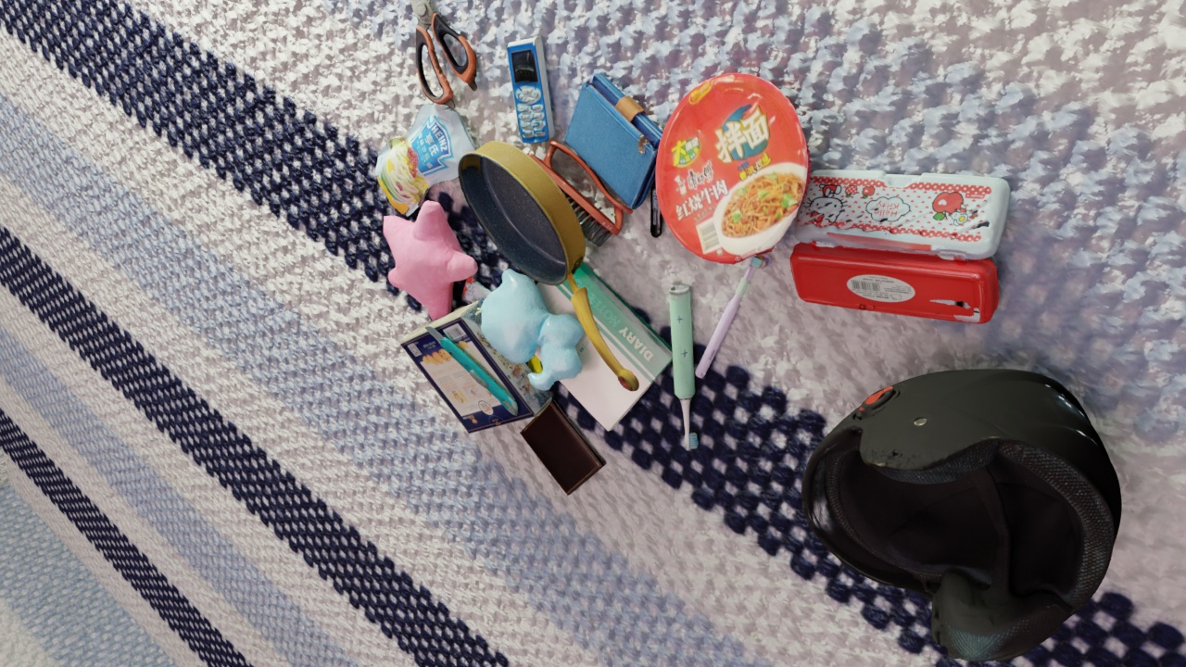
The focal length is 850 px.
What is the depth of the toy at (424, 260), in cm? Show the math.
Endpoints: (387, 215), (448, 314)
Real span ≈ 16.9 cm
Span in pixels = √((448 - 387)² + (314 - 215)²) = 116 px
Depth = focal length × real span / span in pixels = 850 × 16.9 / 116 = 123.8 cm
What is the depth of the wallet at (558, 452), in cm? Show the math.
Endpoints: (536, 415), (587, 480)
Real span ≈ 12.2 cm
Span in pixels = √((587 - 536)² + (480 - 415)²) = 83 px
Depth = focal length × real span / span in pixels = 850 × 12.2 / 83 = 124.9 cm
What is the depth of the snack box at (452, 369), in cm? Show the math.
Endpoints: (436, 319), (515, 421)
Real span ≈ 18.9 cm
Span in pixels = √((515 - 436)² + (421 - 319)²) = 129 px
Depth = focal length × real span / span in pixels = 850 × 18.9 / 129 = 124.5 cm
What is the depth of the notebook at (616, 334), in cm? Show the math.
Endpoints: (540, 284), (646, 391)
Real span ≈ 20.1 cm
Span in pixels = √((646 - 540)² + (391 - 284)²) = 151 px
Depth = focal length × real span / span in pixels = 850 × 20.1 / 151 = 113.1 cm
